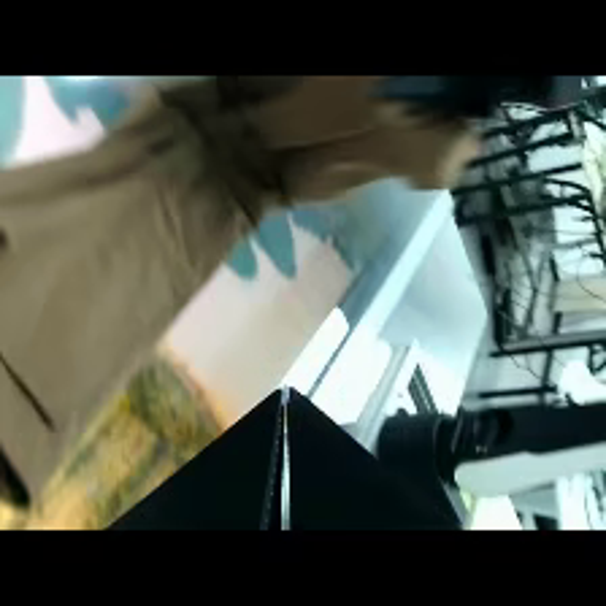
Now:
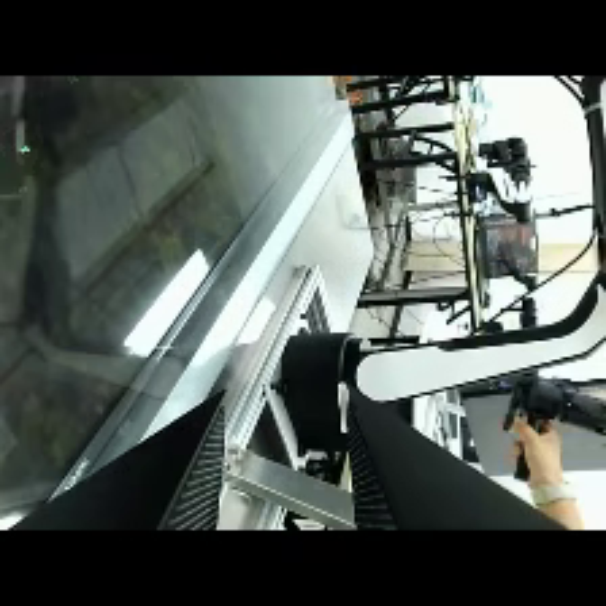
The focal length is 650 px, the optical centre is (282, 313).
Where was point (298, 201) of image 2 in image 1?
[392, 283]
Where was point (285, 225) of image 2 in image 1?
[378, 309]
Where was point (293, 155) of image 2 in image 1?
[383, 240]
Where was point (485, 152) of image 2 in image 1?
out of view
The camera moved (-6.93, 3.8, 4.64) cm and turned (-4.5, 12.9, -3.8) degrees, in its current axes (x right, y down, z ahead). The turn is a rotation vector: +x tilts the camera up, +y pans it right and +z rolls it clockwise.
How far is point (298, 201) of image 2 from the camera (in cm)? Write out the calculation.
Same point in image 1: (392, 283)
Lens distortion: small
Corrected for the turn = (392, 283) rotated by (4.5, -12.9, 3.8) degrees = (248, 235)
Shift in x = 248 - 298 = -50 px
Pixels from centre = 248 - 282 = -34 px
Depth = (focal length × move right - pixels from centre × move ahead) / shift = (650 × (-6.93) - (-34) × 4.64) / (-50) = (-4504.5 - (-157.76)) / (-50) = -4346.74 / (-50) = 86.9 cm
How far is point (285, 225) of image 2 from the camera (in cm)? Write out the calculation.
Same point in image 1: (378, 309)
Lens distortion: small
Corrected for the turn = (378, 309) rotated by (4.5, -12.9, 3.8) degrees = (233, 259)
Shift in x = 233 - 285 = -52 px
Pixels from centre = 233 - 282 = -49 px
Depth = (focal length × move right - pixels from centre × move ahead) / shift = (650 × (-6.93) - (-49) × 4.64) / (-52) = (-4504.5 - (-227.36)) / (-52) = -4277.14 / (-52) = 82.3 cm
